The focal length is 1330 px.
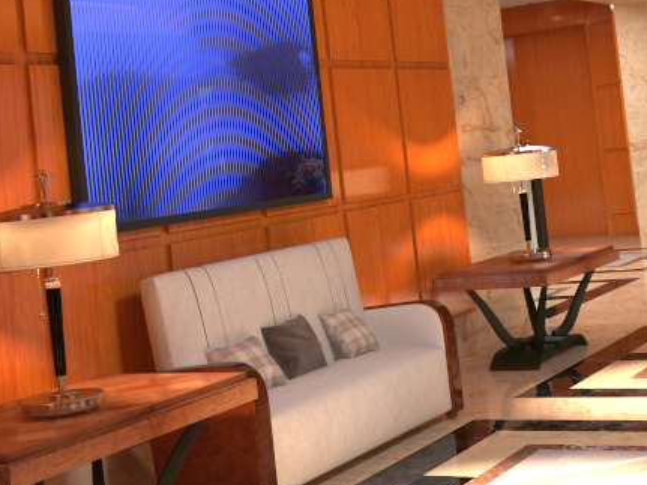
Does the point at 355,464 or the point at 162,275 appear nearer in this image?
the point at 162,275

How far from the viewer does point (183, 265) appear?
6.07 m

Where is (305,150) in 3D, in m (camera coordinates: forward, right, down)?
(6.92, -0.09, -0.48)

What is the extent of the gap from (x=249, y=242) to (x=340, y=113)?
118 cm

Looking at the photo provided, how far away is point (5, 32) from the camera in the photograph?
515cm

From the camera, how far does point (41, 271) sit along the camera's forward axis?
17.4ft

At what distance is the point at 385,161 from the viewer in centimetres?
778

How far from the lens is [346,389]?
5.82 m

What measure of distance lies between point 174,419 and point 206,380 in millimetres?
337

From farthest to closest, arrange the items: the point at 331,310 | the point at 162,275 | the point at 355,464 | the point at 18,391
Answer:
1. the point at 331,310
2. the point at 355,464
3. the point at 162,275
4. the point at 18,391

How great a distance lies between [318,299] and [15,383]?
1.76 metres

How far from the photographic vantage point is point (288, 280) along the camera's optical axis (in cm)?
628

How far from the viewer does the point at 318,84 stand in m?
7.07

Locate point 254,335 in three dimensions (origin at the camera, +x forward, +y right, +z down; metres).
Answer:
(5.90, -0.30, 0.40)

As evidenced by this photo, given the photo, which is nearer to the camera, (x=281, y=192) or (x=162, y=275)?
(x=162, y=275)

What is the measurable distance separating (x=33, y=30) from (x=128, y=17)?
55cm

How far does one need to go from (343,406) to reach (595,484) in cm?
112

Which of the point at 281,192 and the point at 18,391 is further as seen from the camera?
the point at 281,192

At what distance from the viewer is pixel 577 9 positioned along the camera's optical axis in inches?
646

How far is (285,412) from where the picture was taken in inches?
213

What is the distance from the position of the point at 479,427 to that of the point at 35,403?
267 centimetres

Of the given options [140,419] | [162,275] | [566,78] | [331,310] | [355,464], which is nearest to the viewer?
[140,419]

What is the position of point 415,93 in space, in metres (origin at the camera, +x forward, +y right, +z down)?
(8.17, 0.57, -0.92)
